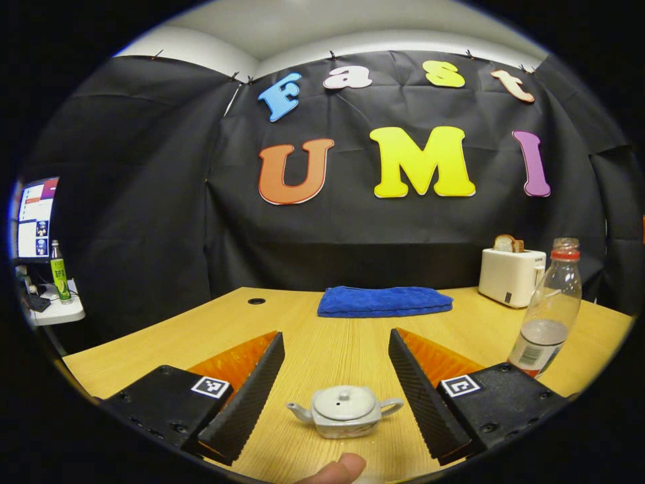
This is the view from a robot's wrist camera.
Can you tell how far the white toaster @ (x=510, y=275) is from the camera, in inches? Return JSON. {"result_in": 14.4}
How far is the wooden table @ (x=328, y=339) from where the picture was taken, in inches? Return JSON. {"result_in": 14.1}
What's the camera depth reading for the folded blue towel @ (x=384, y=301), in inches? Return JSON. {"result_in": 18.9}
